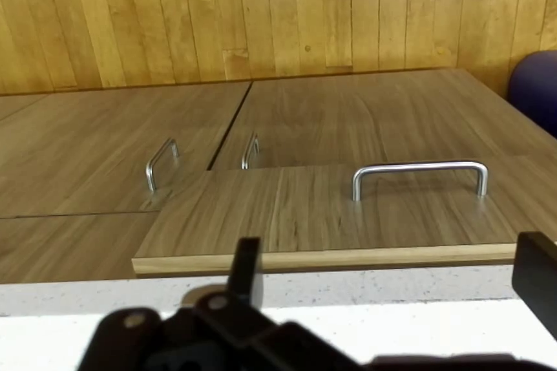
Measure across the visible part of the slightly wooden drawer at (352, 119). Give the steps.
True size ≈ 43.1 cm
Endpoints: (232, 127), (516, 110)
Size in pixels = √((516 - 232)² + (127 - 110)²) = 285 px
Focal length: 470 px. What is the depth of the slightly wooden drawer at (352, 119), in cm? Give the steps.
Distance from the camera = focal length × true size / size in pixels = 470 × 43.1 / 285 = 71.1 cm
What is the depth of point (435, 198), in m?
0.386
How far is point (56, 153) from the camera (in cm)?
66.9
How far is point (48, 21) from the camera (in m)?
1.029
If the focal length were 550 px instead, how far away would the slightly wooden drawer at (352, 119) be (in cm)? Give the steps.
Distance from the camera = focal length × true size / size in pixels = 550 × 43.1 / 285 = 83.2 cm
